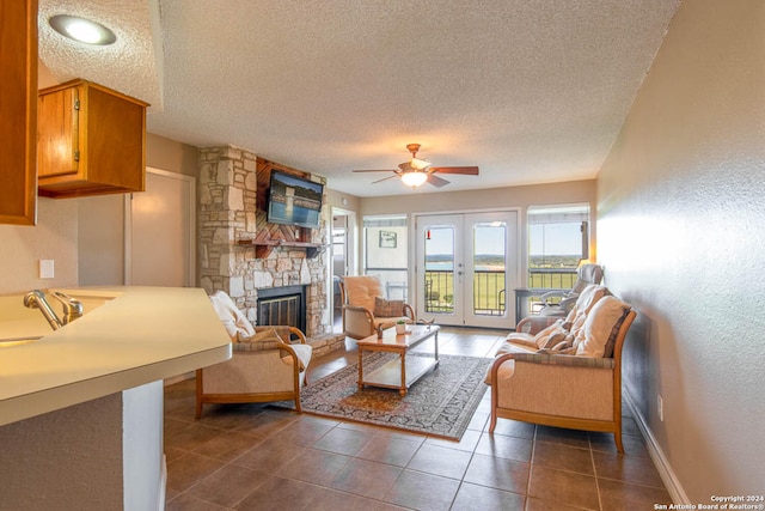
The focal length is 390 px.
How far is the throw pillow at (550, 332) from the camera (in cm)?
344.5
